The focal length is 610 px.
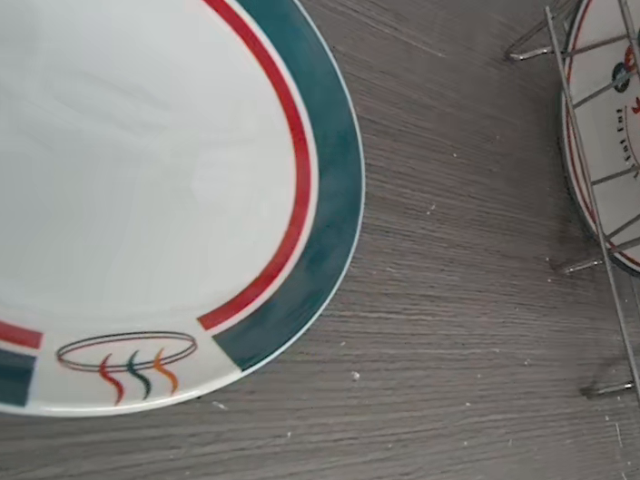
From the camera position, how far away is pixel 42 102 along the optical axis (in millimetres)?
267

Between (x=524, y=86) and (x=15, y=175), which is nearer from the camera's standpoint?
(x=15, y=175)

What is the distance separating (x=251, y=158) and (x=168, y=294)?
0.221 feet

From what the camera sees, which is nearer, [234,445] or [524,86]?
[234,445]

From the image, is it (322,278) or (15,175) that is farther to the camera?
(322,278)

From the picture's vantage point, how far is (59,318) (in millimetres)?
246

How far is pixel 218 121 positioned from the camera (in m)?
0.29

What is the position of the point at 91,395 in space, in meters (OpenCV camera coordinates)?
(-0.066, 0.047, 0.229)

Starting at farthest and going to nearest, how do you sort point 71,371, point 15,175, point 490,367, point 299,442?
point 490,367 → point 299,442 → point 15,175 → point 71,371

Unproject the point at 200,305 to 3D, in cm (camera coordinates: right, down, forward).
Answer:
(-4.1, 2.4, 26.7)

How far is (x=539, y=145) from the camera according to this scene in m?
0.41

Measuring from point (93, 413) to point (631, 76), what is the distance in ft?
1.08

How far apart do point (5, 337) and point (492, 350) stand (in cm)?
21.9

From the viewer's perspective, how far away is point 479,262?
0.35 meters

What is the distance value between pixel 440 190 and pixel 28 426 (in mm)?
214

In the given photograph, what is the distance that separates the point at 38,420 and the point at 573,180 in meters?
0.33

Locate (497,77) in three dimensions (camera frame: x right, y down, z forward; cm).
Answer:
(12.1, -10.6, 41.0)

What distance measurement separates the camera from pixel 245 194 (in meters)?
0.29

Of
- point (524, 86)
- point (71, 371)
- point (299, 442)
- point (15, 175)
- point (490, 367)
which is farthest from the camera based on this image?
point (524, 86)

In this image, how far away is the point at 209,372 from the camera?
24.7 cm

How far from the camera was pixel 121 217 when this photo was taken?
26.7cm

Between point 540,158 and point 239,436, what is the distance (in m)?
0.27

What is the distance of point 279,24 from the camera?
1.017 feet
